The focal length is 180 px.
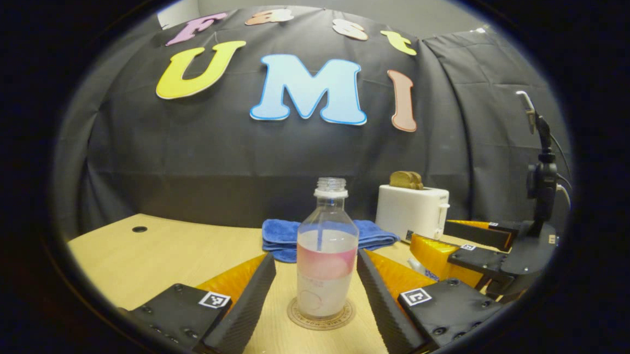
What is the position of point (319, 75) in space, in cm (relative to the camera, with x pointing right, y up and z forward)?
(1.8, 40.8, 52.2)

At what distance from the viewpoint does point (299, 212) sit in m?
0.54

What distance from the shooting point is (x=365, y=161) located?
57.2 centimetres

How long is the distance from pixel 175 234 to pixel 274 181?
0.37m

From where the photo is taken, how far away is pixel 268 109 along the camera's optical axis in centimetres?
49.7

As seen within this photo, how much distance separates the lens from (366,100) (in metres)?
0.56

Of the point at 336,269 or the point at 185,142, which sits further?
the point at 185,142

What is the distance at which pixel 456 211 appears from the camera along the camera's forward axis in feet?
2.18

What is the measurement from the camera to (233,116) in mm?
478

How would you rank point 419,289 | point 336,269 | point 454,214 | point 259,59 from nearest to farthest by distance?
1. point 419,289
2. point 336,269
3. point 259,59
4. point 454,214

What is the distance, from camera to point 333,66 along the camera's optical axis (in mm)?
531

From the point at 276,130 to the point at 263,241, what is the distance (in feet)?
1.19

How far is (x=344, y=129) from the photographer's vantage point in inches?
21.62

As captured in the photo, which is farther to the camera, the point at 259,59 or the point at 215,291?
the point at 259,59

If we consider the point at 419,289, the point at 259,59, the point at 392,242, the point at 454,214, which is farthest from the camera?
the point at 454,214

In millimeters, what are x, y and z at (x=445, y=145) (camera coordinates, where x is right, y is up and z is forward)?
(639, 176, 662)

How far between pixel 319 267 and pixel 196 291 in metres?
0.11

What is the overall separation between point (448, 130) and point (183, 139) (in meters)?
1.15

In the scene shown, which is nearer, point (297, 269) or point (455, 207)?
point (297, 269)

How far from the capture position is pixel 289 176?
52.5 cm

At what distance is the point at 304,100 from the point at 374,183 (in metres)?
0.40

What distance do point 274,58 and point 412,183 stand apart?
0.67 m

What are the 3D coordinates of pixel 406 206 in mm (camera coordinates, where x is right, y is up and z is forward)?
(252, -90, 430)
